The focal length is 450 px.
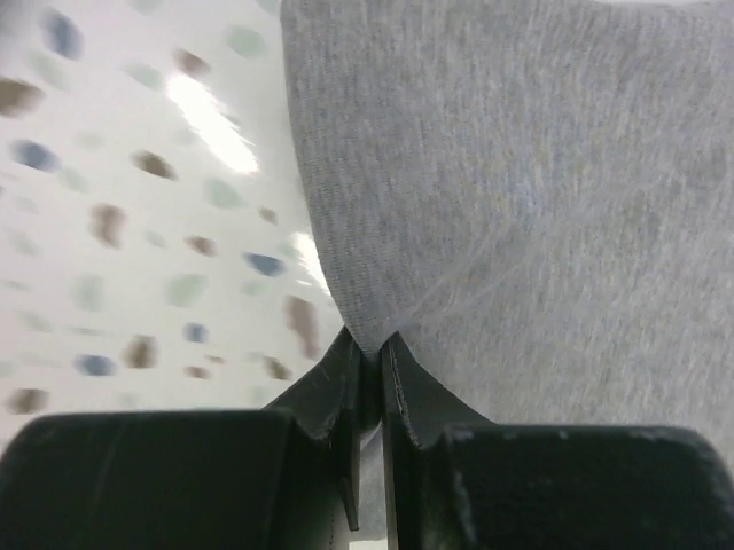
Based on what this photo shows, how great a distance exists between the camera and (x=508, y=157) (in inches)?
6.94

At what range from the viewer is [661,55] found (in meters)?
0.166

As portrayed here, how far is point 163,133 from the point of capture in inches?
7.25

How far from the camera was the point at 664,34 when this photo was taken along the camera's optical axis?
0.537 ft

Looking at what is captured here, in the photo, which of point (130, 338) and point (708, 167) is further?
point (130, 338)

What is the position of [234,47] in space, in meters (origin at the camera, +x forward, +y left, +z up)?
(0.173, 0.055, 0.091)

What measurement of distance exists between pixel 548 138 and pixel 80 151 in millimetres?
193

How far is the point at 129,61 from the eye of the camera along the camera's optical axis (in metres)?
0.177

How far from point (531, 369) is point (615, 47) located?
12.8 centimetres

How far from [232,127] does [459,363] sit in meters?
0.135

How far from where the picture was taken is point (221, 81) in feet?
0.581

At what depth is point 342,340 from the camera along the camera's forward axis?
0.128 metres

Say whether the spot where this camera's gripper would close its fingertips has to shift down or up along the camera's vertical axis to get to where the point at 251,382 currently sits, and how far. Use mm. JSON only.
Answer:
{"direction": "down", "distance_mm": 30}

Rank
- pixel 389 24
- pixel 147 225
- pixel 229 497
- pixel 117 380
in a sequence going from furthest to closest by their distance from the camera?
pixel 117 380
pixel 147 225
pixel 389 24
pixel 229 497

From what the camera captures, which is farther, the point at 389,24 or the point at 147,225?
the point at 147,225

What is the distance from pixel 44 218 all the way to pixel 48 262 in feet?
0.068

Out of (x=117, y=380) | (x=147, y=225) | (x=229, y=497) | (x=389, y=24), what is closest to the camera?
(x=229, y=497)

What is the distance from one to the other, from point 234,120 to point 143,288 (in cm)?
8.7

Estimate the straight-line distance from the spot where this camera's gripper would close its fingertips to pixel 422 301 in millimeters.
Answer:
39

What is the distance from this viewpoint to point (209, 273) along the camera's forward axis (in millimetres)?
201

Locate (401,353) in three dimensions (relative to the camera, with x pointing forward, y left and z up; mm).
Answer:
(117, -7, -18)

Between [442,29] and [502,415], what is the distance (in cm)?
15.5

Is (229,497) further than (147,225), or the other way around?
(147,225)

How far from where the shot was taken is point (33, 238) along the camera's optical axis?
20.1cm

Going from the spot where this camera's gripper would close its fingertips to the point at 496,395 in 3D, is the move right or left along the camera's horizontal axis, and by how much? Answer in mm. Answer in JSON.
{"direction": "right", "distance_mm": 52}

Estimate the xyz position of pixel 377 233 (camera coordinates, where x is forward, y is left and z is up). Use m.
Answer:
(0.177, -0.001, 0.019)

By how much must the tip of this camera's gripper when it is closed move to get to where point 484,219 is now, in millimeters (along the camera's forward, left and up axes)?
(30, -44, 43)
